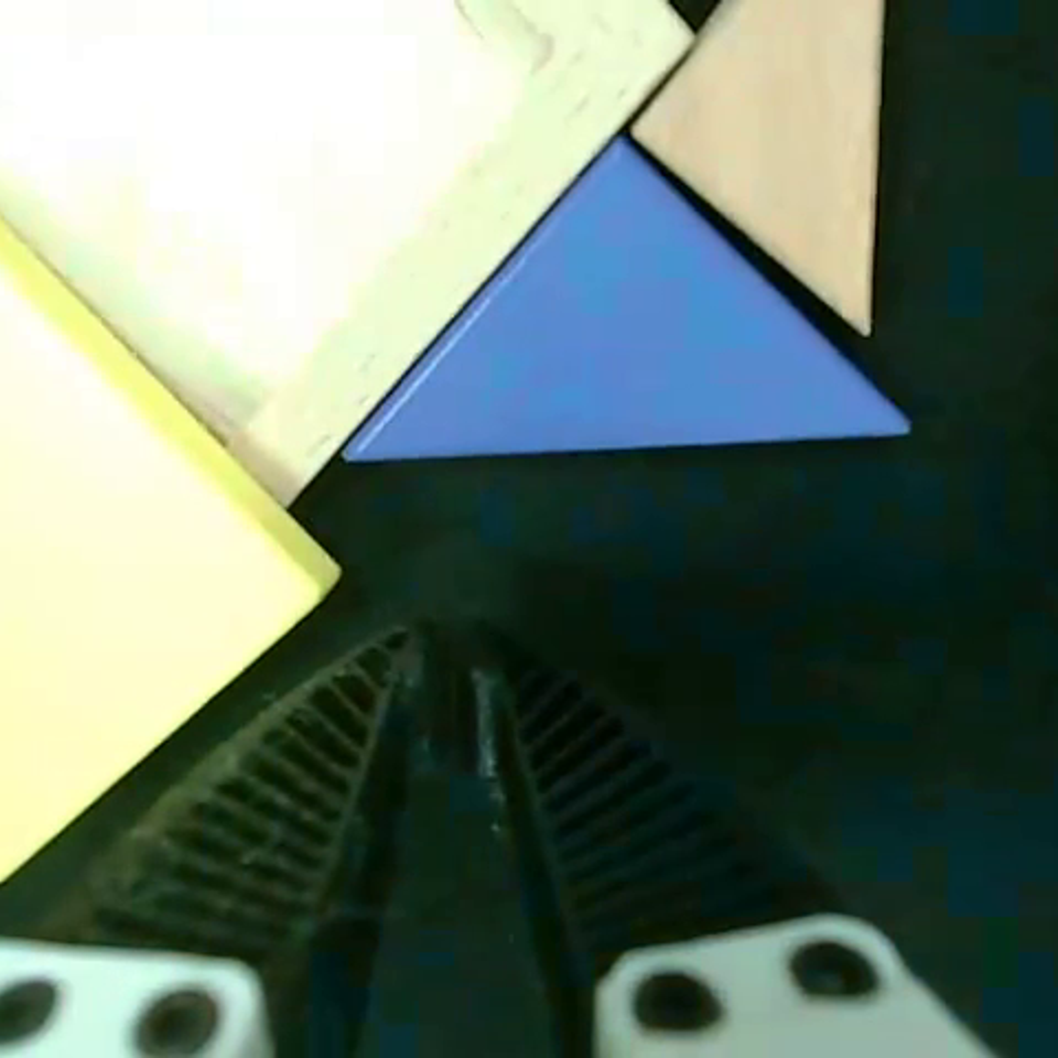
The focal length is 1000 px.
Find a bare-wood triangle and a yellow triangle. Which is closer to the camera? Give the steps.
Bare-wood triangle: pixel (779, 133), depth ≈ 10.3 cm
Yellow triangle: pixel (65, 554), depth ≈ 12.8 cm
Comparison: 10.3 < 12.8
Answer: bare-wood triangle
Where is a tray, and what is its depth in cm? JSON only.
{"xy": [483, 245], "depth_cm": 11.1}
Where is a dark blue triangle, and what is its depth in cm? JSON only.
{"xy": [635, 331], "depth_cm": 11.2}
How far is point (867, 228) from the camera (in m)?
0.108
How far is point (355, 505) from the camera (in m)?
0.132
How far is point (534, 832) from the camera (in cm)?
9.5
